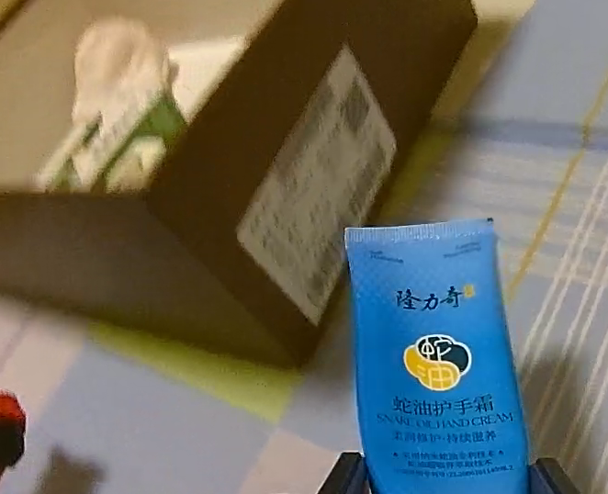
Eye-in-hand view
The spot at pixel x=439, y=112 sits 36 cm from the camera.
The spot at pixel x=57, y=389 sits 36 cm from the camera.
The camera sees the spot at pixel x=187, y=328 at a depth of 31 cm.
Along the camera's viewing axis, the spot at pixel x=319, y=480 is 25 cm out.
